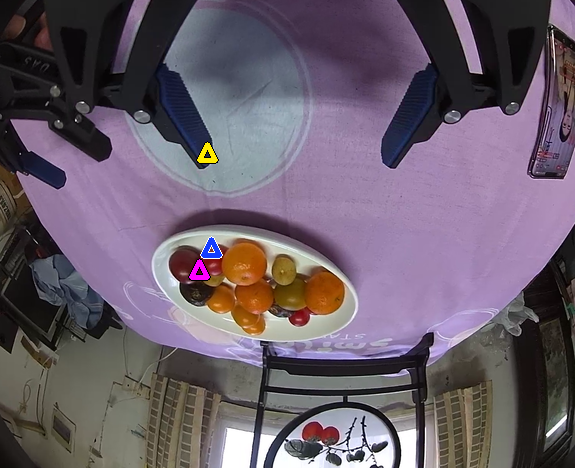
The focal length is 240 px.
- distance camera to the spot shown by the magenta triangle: 24cm
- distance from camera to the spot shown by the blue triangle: 24cm
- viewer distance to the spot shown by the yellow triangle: 11cm
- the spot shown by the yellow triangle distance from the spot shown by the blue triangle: 15cm
